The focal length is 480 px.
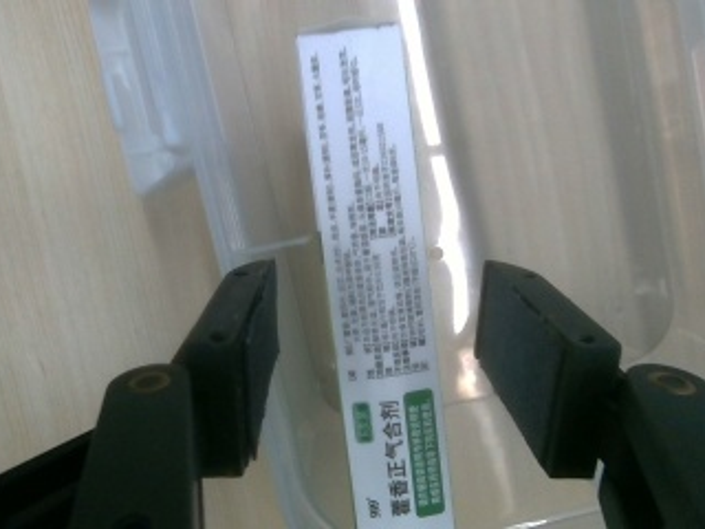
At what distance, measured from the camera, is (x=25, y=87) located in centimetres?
20.4

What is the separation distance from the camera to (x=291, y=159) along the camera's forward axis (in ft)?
0.711

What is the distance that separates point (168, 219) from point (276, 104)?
0.235 feet

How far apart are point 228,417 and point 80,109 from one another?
190 millimetres

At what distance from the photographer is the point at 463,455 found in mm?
243

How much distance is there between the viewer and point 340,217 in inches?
4.96

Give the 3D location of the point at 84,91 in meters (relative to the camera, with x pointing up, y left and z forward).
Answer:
(0.077, 0.119, 0.206)

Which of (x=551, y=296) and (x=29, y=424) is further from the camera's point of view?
(x=29, y=424)

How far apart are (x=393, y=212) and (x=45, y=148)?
0.569ft

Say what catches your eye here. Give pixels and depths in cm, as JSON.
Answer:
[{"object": "carton", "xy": [380, 320], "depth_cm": 12.9}]

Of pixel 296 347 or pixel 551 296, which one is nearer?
pixel 551 296

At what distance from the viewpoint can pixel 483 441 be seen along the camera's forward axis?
0.243m

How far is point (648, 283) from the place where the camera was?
0.236 m

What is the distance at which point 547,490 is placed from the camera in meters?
0.248

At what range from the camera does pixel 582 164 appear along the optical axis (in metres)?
0.226

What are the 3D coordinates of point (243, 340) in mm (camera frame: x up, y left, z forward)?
(-12, 18, 77)

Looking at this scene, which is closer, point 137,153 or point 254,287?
point 254,287

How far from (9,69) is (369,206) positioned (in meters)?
0.186
